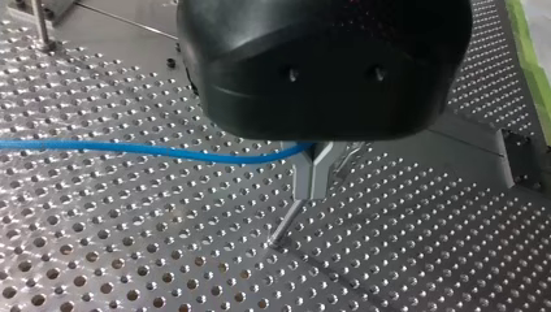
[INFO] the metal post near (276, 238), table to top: 0.07 m
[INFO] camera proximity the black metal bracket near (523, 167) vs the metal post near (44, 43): the metal post
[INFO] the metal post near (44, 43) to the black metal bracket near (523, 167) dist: 0.59 m
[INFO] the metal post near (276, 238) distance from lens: 0.35 m
